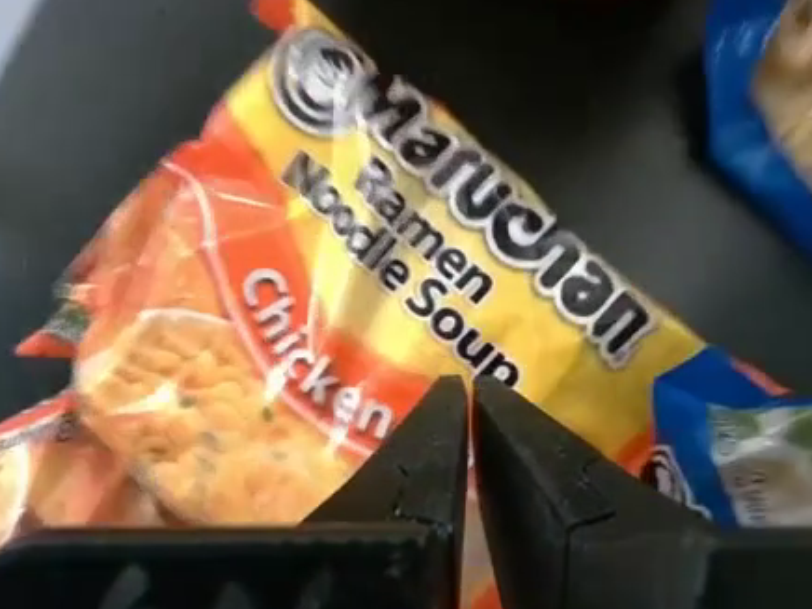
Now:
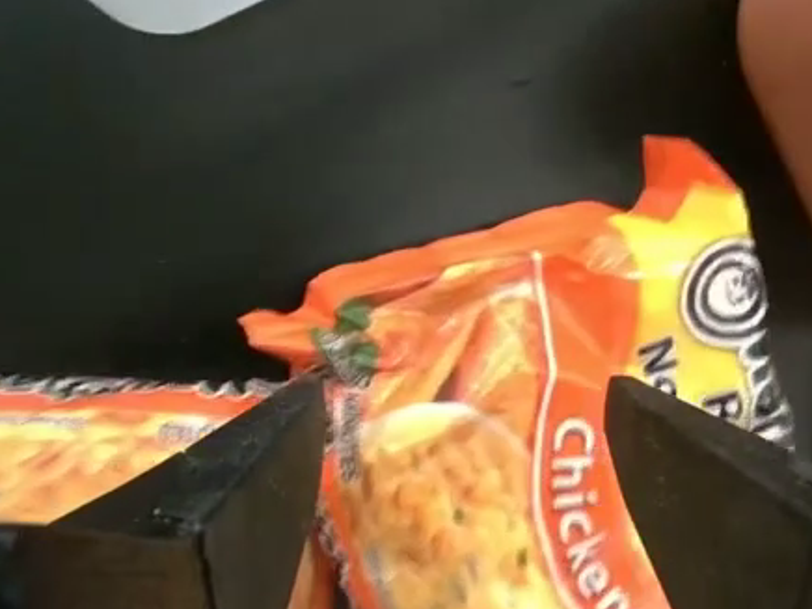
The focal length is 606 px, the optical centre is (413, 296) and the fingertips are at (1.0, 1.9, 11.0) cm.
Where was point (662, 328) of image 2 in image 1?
[286, 148]
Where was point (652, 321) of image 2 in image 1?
[272, 147]
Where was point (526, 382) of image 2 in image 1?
[191, 264]
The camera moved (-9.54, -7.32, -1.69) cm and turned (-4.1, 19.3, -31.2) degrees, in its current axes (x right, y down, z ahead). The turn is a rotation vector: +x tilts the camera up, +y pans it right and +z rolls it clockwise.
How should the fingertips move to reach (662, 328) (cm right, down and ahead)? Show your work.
In image 1: (286, 148)
Lens distortion: small
With the camera's turn undone = (286, 148) rotated by (4.1, -19.3, 31.2) degrees = (181, -27)
Parallax in x = 181 − 662 = -481 px
Pixels from centre = 181 − 413 = -232 px
Depth = (focal length × move right − pixels from centre × move ahead) / parallax = (606 × (-9.54) − (-232) × (-1.69)) / (-481) = (-5781.24 − 392.08) / (-481) = -6173.32 / (-481) = 12.8 cm
Right of the camera = (x − centre x) × depth / focal length = (662 − 413) × 12.8 / 606 = 5.3 cm
Down from the camera = (y − centre y) × depth / focal length = (328 − 296) × 12.8 / 606 = 0.7 cm
Offset = (right, down, depth) − fingertips = (5.3, 0.7, 12.8) − (1.0, 1.9, 11.0) = (4.3, -1.2, 1.8) cm
Between the fingers? no
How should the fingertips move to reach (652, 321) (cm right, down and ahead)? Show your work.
In image 1: (272, 147)
Lens distortion: small
With the camera's turn undone = (272, 147) rotated by (4.1, -19.3, 31.2) degrees = (167, -39)
Parallax in x = 167 − 652 = -485 px
Pixels from centre = 167 − 413 = -246 px
Depth = (focal length × move right − pixels from centre × move ahead) / parallax = (606 × (-9.54) − (-246) × (-1.69)) / (-485) = (-5781.24 − 415.74) / (-485) = -6196.98 / (-485) = 12.8 cm
Right of the camera = (x − centre x) × depth / focal length = (652 − 413) × 12.8 / 606 = 5.0 cm
Down from the camera = (y − centre y) × depth / focal length = (321 − 296) × 12.8 / 606 = 0.5 cm
Offset = (right, down, depth) − fingertips = (5.0, 0.5, 12.8) − (1.0, 1.9, 11.0) = (4.0, -1.4, 1.8) cm
Between the fingers? no
